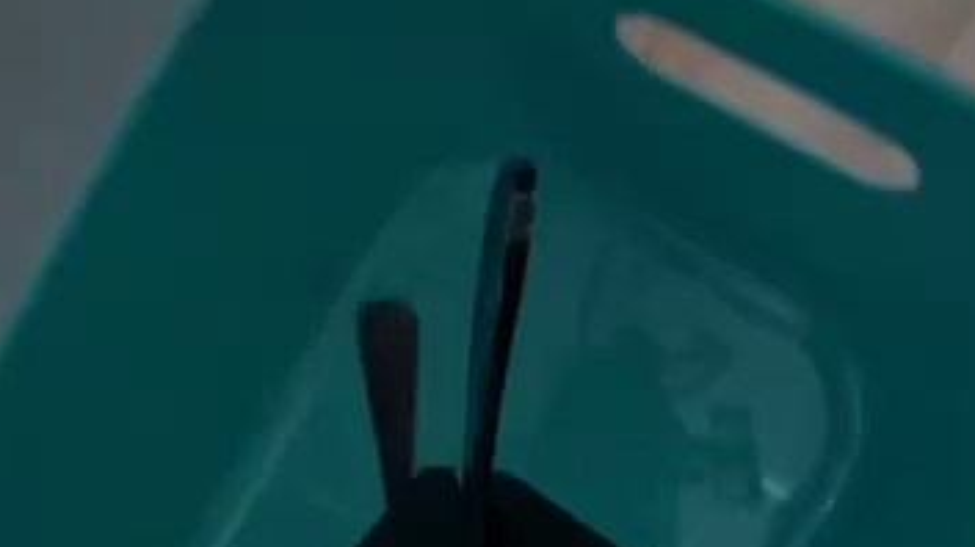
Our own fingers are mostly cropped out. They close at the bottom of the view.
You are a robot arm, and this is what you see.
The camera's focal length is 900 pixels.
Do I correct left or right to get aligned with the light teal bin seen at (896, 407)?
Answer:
right
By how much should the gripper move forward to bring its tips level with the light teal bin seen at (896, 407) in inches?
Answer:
4.5 inches
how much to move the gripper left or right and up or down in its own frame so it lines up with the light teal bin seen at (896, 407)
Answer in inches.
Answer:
right: 4.6 inches, then down: 1.3 inches
